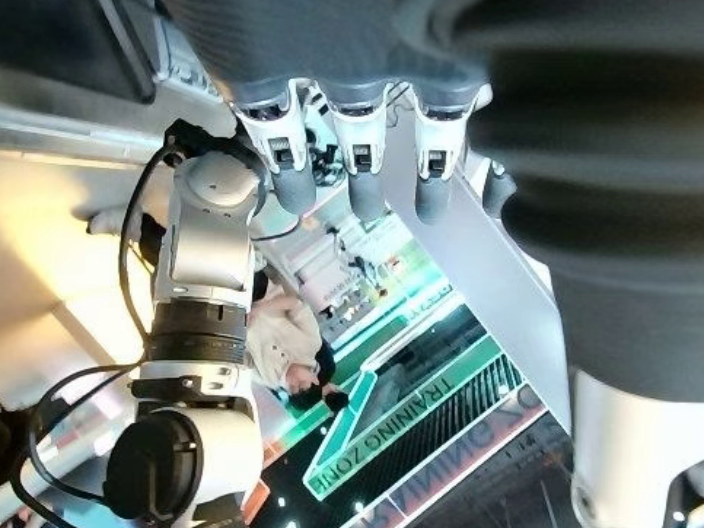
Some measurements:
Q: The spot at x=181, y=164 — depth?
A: Estimated at 367 millimeters.
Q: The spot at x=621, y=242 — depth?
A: Estimated at 60 millimeters.
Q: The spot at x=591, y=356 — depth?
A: Estimated at 78 millimeters.
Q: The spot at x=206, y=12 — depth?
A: Estimated at 83 millimeters.
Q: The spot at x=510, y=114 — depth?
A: Estimated at 63 millimeters.
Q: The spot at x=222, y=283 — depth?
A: Estimated at 342 millimeters.
